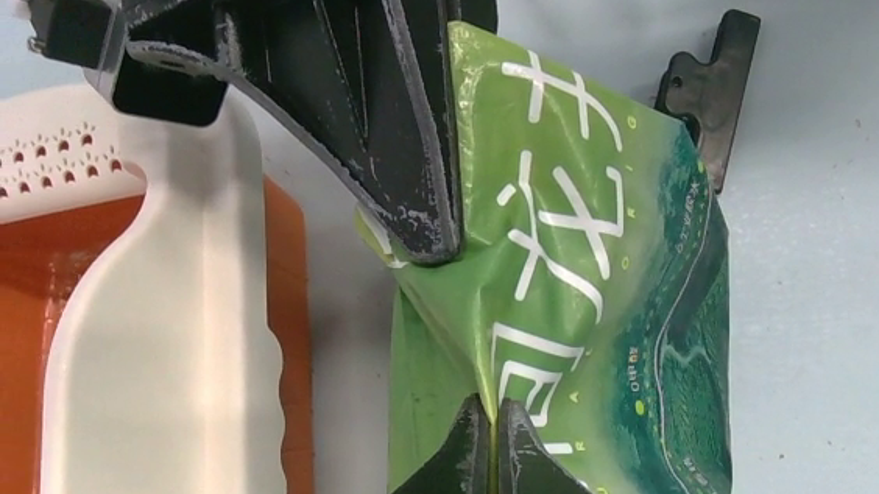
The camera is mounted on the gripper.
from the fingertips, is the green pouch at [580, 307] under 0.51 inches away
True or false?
False
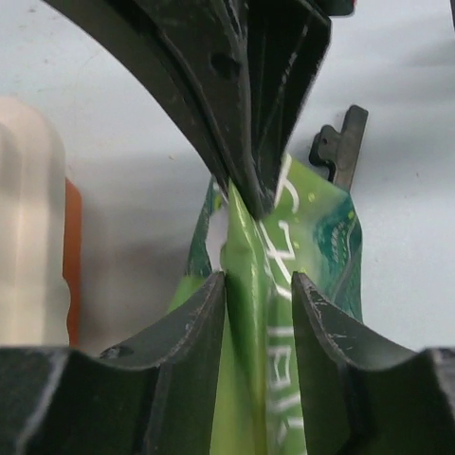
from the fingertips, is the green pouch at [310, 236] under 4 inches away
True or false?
True
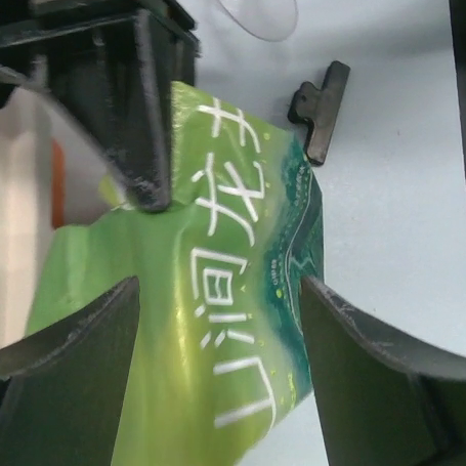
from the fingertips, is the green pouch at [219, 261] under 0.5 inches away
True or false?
False
